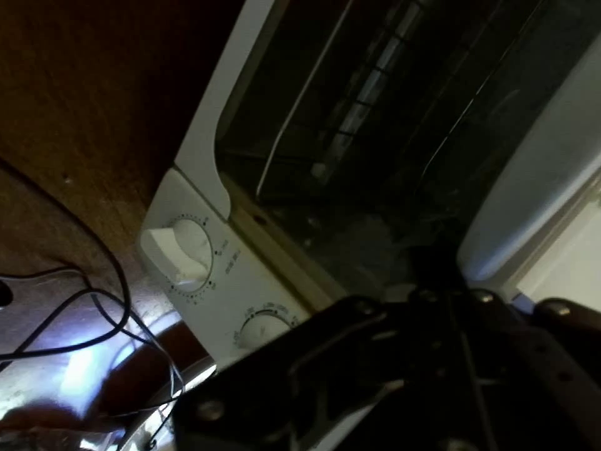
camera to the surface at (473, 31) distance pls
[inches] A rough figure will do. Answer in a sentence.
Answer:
Seen from the camera, the surface at (473, 31) lies at a depth of 15 in.
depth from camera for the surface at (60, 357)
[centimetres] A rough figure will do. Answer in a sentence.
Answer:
The range from the camera to the surface at (60, 357) is 36 cm.
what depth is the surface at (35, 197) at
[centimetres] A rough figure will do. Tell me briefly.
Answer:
The surface at (35, 197) is at a depth of 25 cm.
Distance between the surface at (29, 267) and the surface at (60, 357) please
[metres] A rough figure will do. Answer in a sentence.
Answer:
The segment joining the surface at (29, 267) and the surface at (60, 357) has a length of 0.11 m.
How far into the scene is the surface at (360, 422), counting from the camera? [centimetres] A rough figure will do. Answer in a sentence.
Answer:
The distance between the lens and the surface at (360, 422) is 8 cm.
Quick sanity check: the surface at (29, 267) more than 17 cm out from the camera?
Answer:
Yep.
